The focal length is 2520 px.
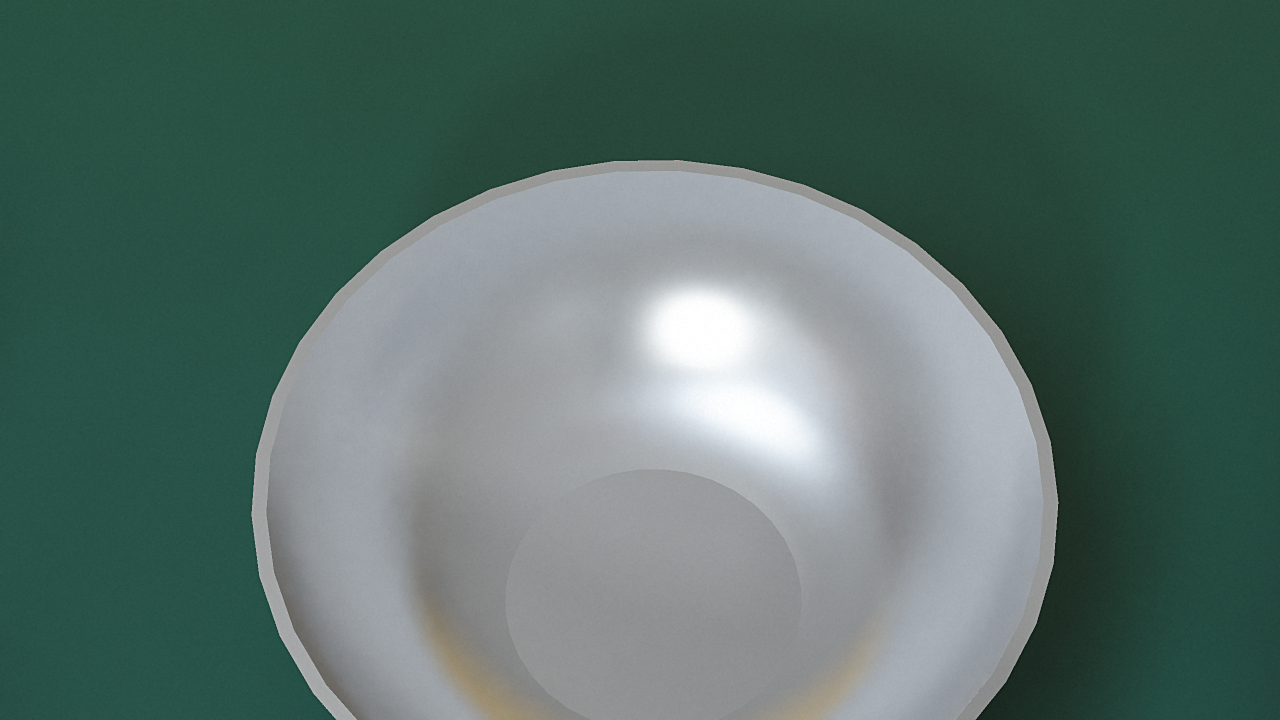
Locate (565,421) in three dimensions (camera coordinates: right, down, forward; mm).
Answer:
(-17, 14, 582)

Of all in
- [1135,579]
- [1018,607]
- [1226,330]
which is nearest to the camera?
[1018,607]

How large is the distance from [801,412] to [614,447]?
0.144ft

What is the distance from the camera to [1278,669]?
55.6 cm

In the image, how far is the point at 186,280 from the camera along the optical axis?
2.011ft

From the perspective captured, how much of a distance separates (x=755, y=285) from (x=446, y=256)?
71mm

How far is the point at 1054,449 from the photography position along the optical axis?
58.7 cm

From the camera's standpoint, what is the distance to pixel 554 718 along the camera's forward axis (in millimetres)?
544

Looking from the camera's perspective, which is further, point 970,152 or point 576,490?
point 970,152

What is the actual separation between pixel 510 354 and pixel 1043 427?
0.413ft

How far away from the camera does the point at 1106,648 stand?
559 mm

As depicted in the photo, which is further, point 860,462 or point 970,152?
point 970,152

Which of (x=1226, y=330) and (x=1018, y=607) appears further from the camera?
(x=1226, y=330)

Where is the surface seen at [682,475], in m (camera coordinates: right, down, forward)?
(0.010, 0.026, 0.578)

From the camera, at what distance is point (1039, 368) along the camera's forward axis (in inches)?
23.59

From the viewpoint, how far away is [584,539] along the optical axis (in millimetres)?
569

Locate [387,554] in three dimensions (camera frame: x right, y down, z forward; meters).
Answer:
(-0.055, 0.043, 0.553)

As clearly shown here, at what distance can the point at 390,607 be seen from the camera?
1.794ft

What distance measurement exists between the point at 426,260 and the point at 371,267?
15 millimetres

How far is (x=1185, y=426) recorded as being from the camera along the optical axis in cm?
59.0

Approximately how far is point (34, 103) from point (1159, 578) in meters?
0.304

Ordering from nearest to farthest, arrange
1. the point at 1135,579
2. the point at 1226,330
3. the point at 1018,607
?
1. the point at 1018,607
2. the point at 1135,579
3. the point at 1226,330
